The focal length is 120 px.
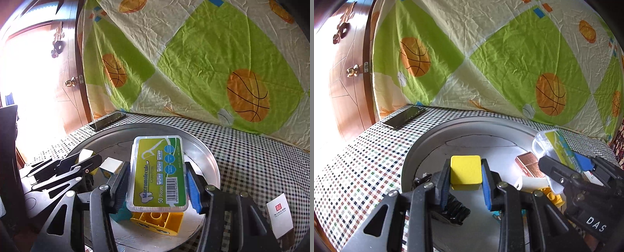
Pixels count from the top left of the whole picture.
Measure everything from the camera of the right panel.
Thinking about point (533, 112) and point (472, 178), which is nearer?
point (472, 178)

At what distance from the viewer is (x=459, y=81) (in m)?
0.38

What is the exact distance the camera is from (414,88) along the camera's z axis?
0.40 metres

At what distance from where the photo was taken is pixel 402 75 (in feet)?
1.24

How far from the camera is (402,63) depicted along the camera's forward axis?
34.6 cm

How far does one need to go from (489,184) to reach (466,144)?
0.578 ft

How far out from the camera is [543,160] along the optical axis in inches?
3.99

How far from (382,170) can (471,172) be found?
7.25 inches

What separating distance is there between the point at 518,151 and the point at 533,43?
1.117ft

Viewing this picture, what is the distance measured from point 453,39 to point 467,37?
5.2 cm

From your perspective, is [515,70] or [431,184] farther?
[515,70]

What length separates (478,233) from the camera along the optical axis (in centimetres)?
10.8

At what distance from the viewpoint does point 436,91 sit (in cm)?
39.8

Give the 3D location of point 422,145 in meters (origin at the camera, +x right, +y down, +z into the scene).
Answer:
(-0.071, 0.021, 0.185)

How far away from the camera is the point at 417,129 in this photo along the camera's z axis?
1.014 feet

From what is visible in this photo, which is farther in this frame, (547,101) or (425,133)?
(547,101)

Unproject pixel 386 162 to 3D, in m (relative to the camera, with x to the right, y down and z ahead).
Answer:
(-0.161, 0.060, 0.195)
